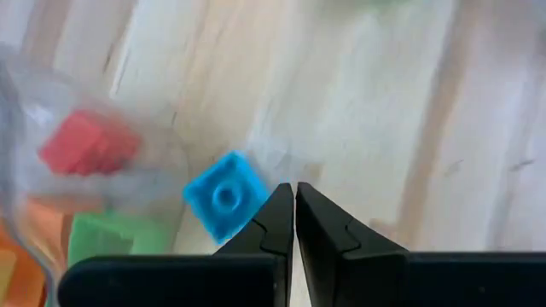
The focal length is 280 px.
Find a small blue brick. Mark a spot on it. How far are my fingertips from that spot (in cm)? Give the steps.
Where the fingertips would meet: at (298, 198), depth ≈ 10.9 cm
Small blue brick: at (226, 194), depth ≈ 13.2 cm
Ahead = object depth - fingertip depth = 13.2 - 10.9 = 2.3 cm
Right of the fingertips ≈ -3.2 cm
Down from the fingertips ≈ 0.2 cm
Straight-line distance = sqrt(ahead^2 + right^2 + down^2) = sqrt(2.3^2 + (-3.2)^2 + 0.2^2) = 3.9 cm
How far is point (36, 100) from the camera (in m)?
0.175
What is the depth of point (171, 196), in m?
0.158
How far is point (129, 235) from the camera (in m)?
0.119
